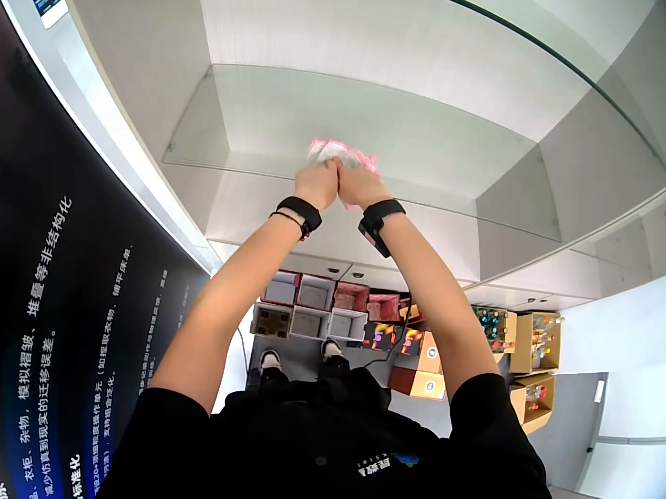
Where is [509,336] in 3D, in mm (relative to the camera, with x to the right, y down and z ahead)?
(1068, 520, 1476)

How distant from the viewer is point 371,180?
16.85 inches

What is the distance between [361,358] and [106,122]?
4.293ft

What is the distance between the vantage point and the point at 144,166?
1.439 feet

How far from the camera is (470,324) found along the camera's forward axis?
11.02 inches

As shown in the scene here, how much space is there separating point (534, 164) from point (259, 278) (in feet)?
2.97

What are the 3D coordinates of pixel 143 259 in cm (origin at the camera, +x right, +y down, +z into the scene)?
(-39.7, 2.3, 52.6)

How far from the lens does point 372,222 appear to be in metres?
0.38

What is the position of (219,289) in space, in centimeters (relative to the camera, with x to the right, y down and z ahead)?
(-11.5, 4.1, 28.4)

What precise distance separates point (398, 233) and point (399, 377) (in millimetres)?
1203

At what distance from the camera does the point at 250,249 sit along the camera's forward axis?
1.089 ft

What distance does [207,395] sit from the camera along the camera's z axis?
0.23 metres

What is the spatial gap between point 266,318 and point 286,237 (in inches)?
42.36

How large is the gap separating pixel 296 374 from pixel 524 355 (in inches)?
52.77

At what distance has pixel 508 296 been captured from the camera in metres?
1.32

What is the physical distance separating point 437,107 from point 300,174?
0.48 metres

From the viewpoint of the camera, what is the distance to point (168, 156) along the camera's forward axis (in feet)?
1.68

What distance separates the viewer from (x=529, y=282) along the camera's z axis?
98.1cm
